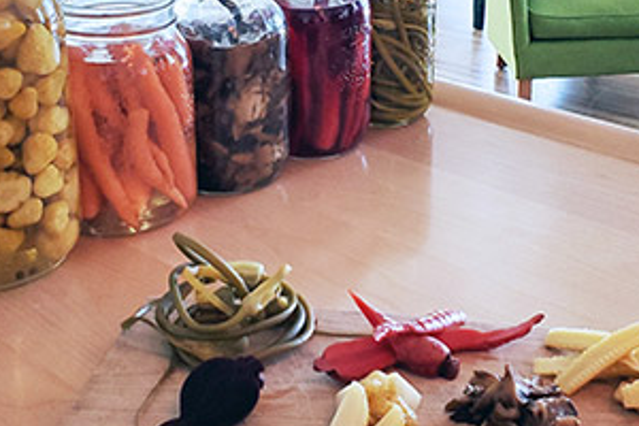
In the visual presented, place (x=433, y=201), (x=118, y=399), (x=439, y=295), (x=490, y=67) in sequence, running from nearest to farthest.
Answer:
1. (x=118, y=399)
2. (x=439, y=295)
3. (x=433, y=201)
4. (x=490, y=67)

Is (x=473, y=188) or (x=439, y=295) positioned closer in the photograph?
(x=439, y=295)

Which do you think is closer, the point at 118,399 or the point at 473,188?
the point at 118,399

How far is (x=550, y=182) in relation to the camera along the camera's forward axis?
114 cm

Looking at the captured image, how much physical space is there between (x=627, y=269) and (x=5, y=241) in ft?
1.69

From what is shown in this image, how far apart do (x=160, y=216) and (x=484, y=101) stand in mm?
463

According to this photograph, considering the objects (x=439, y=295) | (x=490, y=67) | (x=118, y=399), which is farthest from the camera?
(x=490, y=67)

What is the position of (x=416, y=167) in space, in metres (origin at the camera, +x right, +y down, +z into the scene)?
(0.10, -0.05, 1.18)

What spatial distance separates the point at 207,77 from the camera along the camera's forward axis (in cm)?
104

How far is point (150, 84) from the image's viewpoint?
0.97 metres

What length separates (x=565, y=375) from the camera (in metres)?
0.77

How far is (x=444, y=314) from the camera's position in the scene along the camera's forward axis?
841mm

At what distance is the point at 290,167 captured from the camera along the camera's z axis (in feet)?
3.86

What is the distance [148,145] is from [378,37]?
1.09ft

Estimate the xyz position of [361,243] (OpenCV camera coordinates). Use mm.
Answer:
(37, 27, 1018)

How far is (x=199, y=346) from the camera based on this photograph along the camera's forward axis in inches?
31.9

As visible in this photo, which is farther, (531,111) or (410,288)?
(531,111)

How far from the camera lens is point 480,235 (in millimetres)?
1027

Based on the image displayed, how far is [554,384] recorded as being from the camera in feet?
2.50

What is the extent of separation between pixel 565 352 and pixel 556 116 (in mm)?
501

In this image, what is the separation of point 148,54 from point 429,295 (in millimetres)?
312

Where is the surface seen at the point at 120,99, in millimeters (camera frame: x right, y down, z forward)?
(-168, -96, 968)

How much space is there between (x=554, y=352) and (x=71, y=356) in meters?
0.36
